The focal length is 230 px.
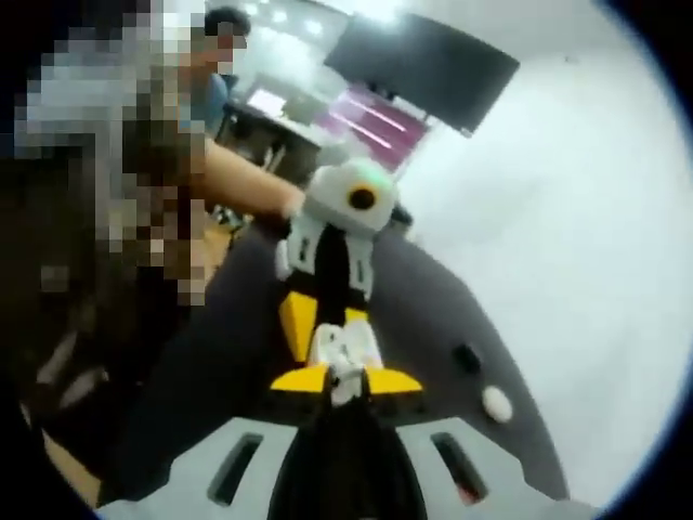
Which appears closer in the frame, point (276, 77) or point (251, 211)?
point (251, 211)

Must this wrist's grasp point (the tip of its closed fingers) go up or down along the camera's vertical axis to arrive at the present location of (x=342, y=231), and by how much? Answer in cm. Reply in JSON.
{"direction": "up", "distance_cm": 8.4}

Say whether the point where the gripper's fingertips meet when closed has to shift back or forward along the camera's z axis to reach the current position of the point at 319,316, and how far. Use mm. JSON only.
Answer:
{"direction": "forward", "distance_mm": 34}

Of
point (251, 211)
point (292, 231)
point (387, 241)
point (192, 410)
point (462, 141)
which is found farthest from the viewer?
point (462, 141)

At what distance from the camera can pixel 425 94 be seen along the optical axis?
53.8 centimetres

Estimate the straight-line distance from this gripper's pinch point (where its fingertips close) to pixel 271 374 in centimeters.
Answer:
6.3

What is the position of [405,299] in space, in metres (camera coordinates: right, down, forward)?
(0.092, 0.061, 0.350)

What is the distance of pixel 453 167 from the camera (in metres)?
1.216

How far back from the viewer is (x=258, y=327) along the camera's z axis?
15.5cm

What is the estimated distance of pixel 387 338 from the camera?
9.40 inches

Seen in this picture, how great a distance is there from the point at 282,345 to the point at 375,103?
2.632ft

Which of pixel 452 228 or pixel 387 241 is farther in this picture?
pixel 452 228

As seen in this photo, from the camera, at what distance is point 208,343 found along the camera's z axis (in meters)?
0.119

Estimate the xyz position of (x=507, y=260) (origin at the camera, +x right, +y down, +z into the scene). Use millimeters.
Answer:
(555, -1, 656)

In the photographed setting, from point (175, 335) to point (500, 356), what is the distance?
1.934 ft

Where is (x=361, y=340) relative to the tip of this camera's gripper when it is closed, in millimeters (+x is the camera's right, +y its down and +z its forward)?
(-2, -3, 16)

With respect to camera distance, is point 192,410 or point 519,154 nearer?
point 192,410

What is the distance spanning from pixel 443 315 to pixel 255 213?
359mm

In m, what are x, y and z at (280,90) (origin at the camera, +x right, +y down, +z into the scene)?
(-0.681, -1.762, 1.825)

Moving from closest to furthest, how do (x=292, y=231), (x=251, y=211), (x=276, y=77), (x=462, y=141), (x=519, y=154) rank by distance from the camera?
(x=292, y=231)
(x=251, y=211)
(x=519, y=154)
(x=462, y=141)
(x=276, y=77)

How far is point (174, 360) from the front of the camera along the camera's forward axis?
0.095m

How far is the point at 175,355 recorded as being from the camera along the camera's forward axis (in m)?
0.098

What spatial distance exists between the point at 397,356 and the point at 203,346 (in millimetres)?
184

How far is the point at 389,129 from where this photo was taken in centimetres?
65.0

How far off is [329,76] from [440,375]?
2585 mm

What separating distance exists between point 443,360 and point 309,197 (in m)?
0.259

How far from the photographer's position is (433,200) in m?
1.285
